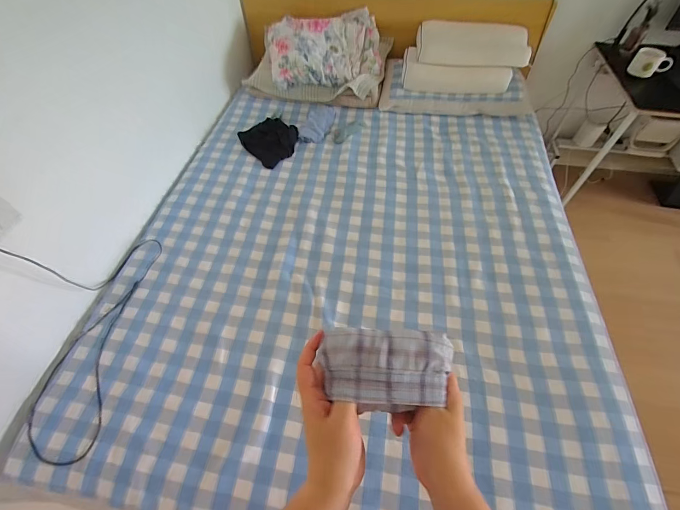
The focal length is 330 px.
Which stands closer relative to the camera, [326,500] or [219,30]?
[326,500]

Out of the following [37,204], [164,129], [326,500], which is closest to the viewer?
[326,500]

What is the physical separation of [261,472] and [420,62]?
1646 mm

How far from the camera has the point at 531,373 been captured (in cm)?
85.7

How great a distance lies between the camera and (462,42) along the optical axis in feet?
4.659

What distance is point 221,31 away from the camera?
5.193 ft

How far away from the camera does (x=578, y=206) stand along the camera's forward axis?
6.775 feet

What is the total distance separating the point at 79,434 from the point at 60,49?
1.146 meters

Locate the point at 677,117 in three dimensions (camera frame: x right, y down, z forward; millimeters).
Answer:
(1762, -722, 1714)

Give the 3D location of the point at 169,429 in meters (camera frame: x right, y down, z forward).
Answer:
(-0.413, 0.421, 0.792)

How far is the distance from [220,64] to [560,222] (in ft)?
5.557

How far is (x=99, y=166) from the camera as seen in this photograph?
122.0cm

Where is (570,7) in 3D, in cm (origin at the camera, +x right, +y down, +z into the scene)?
(105.9, -114.1, 149.3)

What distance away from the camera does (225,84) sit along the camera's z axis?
5.553 ft

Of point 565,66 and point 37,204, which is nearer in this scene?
point 37,204

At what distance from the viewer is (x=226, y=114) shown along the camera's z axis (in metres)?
1.572

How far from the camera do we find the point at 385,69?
1.639 metres

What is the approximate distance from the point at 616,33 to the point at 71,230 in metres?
2.462

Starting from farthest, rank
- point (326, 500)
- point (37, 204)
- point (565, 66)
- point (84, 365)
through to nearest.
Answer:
point (565, 66), point (37, 204), point (84, 365), point (326, 500)

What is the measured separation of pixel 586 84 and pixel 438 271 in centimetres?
144.4

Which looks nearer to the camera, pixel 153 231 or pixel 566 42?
pixel 153 231

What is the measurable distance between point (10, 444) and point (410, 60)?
74.78 inches

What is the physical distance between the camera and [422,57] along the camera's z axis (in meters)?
1.465
